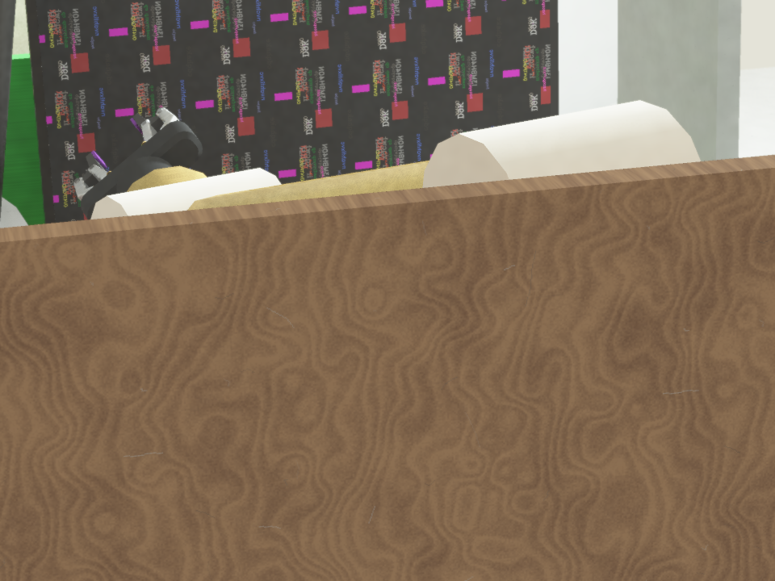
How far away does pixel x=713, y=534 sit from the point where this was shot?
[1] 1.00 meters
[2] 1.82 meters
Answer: [1] 1.00 meters
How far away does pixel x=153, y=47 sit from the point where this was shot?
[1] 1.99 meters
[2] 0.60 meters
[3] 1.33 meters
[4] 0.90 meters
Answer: [1] 1.99 meters
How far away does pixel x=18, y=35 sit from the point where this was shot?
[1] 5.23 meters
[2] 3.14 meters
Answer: [2] 3.14 meters
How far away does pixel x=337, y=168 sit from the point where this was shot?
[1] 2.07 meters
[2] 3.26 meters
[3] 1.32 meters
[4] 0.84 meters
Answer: [1] 2.07 meters
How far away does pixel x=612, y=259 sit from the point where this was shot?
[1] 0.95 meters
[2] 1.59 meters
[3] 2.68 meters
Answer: [1] 0.95 meters
